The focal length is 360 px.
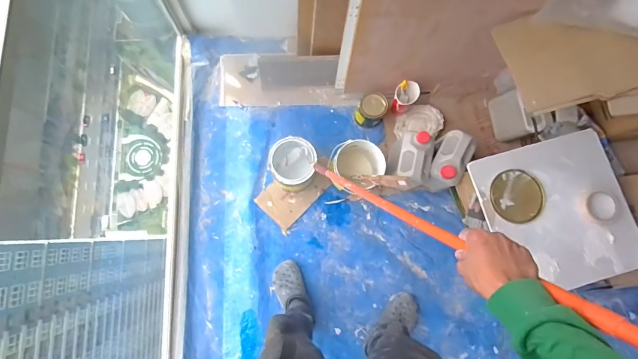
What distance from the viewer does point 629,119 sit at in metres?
1.110

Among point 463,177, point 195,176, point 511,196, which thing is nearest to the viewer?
point 511,196

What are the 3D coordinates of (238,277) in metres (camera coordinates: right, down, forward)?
(-0.309, 0.369, 1.341)

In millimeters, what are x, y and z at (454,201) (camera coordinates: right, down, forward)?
(518, 85, 1421)

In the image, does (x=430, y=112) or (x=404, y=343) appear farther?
(x=430, y=112)

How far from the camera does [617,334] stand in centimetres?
39.9

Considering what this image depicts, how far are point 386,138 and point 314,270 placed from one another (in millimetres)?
602

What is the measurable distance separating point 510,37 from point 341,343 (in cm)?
114.8

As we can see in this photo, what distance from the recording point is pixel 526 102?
3.480 ft

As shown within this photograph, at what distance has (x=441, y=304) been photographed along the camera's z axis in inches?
55.01

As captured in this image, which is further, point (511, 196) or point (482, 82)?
point (482, 82)

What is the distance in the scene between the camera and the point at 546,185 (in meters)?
1.111

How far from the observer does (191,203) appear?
53.73 inches

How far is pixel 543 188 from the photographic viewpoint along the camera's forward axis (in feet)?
3.637

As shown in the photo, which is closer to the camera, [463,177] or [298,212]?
[463,177]

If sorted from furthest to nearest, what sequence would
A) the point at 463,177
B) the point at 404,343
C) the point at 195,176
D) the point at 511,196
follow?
the point at 195,176
the point at 463,177
the point at 511,196
the point at 404,343

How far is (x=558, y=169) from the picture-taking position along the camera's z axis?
1.117 m

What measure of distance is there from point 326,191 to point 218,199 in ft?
1.402

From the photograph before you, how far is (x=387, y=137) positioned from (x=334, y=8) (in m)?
0.567

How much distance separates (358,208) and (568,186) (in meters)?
0.670

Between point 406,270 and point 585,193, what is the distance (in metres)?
0.616

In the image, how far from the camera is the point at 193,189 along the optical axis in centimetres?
137.0

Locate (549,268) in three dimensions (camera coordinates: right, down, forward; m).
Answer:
(0.654, 0.253, 1.083)
